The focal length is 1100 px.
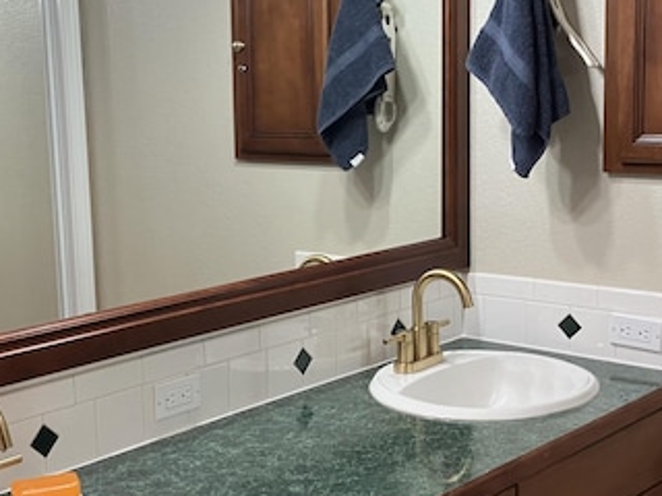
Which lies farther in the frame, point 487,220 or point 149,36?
point 487,220

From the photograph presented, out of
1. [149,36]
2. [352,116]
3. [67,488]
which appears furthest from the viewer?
[352,116]

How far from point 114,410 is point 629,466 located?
1085 mm

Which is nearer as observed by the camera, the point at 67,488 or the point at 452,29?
the point at 67,488

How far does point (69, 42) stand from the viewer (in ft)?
6.55

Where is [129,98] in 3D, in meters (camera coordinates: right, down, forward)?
(-0.39, -0.29, 2.11)

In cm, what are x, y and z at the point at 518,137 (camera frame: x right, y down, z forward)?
(42, -25, 259)

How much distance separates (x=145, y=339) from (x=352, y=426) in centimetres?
44

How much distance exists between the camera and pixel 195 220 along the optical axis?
2.23 m

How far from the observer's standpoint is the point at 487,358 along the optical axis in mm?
2608

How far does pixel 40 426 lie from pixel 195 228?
0.56 m

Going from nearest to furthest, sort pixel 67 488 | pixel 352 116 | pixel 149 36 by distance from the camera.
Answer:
pixel 67 488
pixel 149 36
pixel 352 116

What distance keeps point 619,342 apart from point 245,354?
91cm

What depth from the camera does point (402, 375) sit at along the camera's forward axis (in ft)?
7.97

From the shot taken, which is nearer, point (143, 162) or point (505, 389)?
point (143, 162)

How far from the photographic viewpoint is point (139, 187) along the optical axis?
7.06 ft

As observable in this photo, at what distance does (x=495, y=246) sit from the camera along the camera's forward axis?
2.80 meters

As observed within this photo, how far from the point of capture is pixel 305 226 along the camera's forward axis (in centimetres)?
245

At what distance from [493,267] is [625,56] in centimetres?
61

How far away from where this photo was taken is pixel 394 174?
264cm

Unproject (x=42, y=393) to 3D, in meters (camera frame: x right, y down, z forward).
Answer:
(-0.49, 0.25, 1.84)

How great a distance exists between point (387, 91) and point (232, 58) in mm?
458

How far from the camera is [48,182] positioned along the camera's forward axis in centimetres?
200
